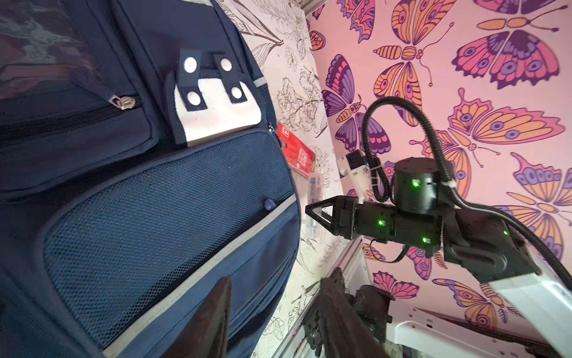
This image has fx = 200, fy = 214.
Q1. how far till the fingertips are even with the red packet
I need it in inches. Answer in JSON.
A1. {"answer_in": 15.8}

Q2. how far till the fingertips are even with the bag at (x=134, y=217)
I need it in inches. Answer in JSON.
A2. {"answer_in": 2.6}

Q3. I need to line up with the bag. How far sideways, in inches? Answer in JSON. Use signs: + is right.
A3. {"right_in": -4.3}

